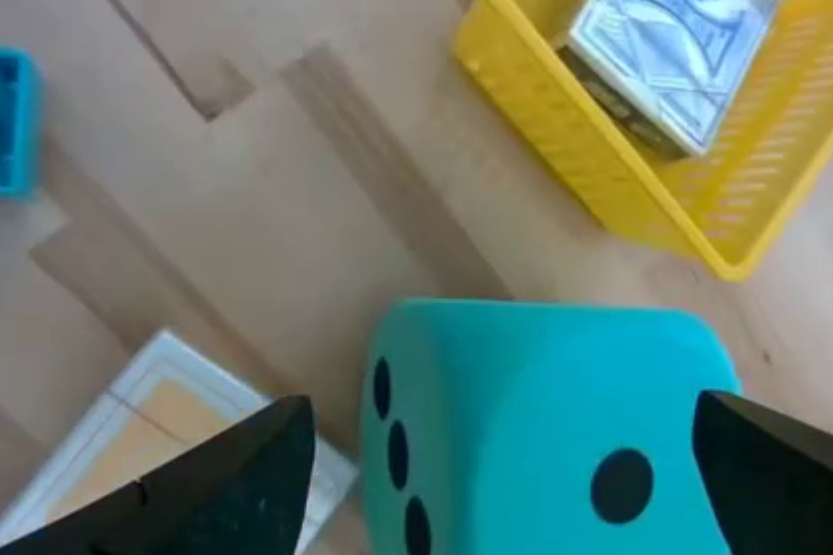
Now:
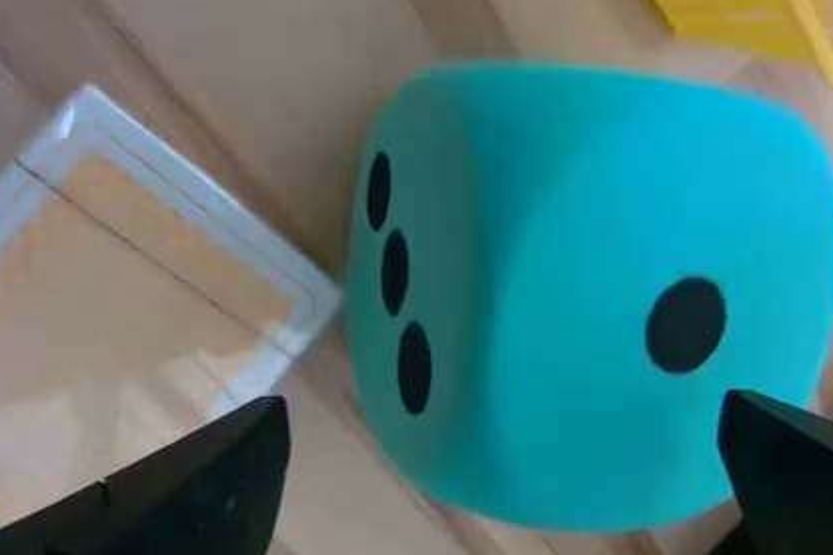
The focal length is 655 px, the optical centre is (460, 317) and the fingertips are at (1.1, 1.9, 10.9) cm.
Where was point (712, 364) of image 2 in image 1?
[647, 513]
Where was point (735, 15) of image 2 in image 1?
[648, 226]
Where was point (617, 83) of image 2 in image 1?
[551, 314]
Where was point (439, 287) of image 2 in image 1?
[433, 470]
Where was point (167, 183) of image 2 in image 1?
[220, 398]
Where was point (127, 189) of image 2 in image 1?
[192, 406]
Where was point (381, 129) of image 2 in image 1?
[381, 338]
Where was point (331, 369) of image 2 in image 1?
[350, 535]
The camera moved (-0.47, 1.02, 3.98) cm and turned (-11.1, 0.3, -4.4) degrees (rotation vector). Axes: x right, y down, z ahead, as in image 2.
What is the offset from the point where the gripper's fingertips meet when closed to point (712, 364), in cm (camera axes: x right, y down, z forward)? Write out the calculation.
In image 1: (647, 513)
Lens distortion: small
Without the rotation = (647, 513) rotated by (11.1, -0.3, 4.4) degrees = (626, 394)
Parallax in x = 626 - 712 = -86 px
Pixels from centre = 626 - 460 = 166 px
Depth = (focal length × move right - pixels from centre × move ahead) / parallax = (655 × (-0.47) - 166 × 3.98) / (-86) = (-307.85 - 660.68) / (-86) = -968.53 / (-86) = 11.3 cm
Right of the camera = (x - centre x) × depth / focal length = (712 - 460) × 11.3 / 655 = 4.3 cm
Down from the camera = (y - centre y) × depth / focal length = (364 - 317) × 11.3 / 655 = 0.8 cm
From the fingertips = (right, down, depth) - fingertips = (4.3, 0.8, 11.3) - (1.1, 1.9, 10.9) = (3.2, -1.1, 0.4) cm
Is that point where the fingertips would close? maybe
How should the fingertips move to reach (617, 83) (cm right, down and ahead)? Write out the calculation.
In image 1: (551, 314)
Lens distortion: small
Without the rotation = (551, 314) rotated by (11.1, -0.3, 4.4) degrees = (554, 193)
Parallax in y = 193 - 83 = 110 px
Pixels from centre = 193 - 317 = -124 px
Depth = (focal length × move down - pixels from centre × move ahead) / parallax = (655 × 1.02 - (-124) × 3.98) / 110 = (668.1 - (-493.52)) / 110 = 1161.62 / 110 = 10.6 cm
Right of the camera = (x - centre x) × depth / focal length = (617 - 460) × 10.6 / 655 = 2.5 cm
Down from the camera = (y - centre y) × depth / focal length = (83 - 317) × 10.6 / 655 = -3.8 cm
From the fingertips = (right, down, depth) - fingertips = (2.5, -3.8, 10.6) - (1.1, 1.9, 10.9) = (1.4, -5.7, -0.3) cm
Is that point where the fingertips would close? no
